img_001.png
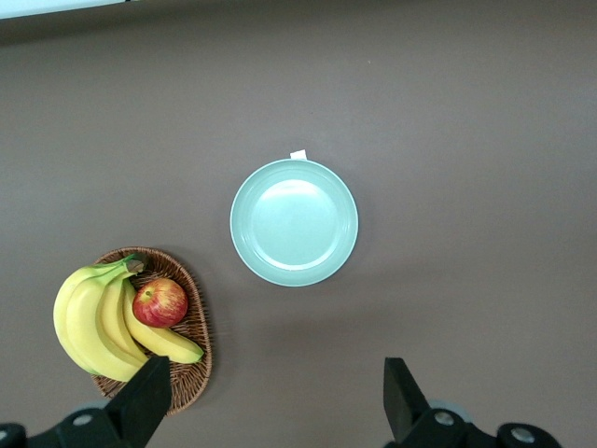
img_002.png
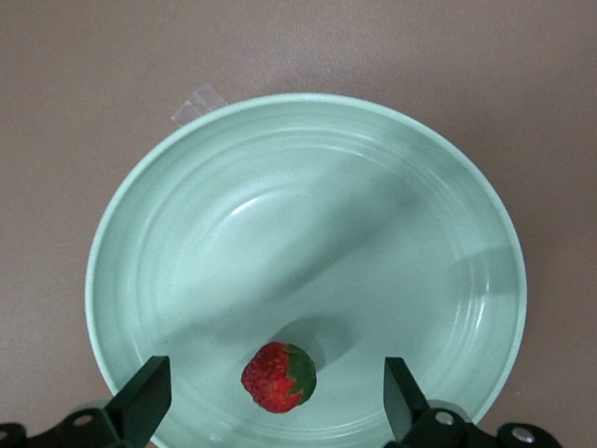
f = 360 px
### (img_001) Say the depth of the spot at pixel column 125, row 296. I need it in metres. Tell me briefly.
I'd estimate 0.543 m.

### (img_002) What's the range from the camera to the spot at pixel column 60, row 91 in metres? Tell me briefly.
Maybe 0.166 m.

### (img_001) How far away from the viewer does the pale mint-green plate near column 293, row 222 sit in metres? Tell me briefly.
About 0.576 m from the camera.

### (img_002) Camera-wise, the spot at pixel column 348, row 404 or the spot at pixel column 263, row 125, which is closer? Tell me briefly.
That would be the spot at pixel column 263, row 125.

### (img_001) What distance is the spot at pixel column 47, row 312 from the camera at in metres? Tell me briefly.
I'd say 0.612 m.

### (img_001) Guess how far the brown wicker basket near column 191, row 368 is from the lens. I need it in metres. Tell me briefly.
Depth: 0.593 m.

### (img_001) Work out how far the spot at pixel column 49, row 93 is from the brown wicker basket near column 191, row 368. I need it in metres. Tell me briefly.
Estimated: 0.511 m.

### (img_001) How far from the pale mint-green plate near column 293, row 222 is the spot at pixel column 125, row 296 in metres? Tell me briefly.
roughly 0.280 m

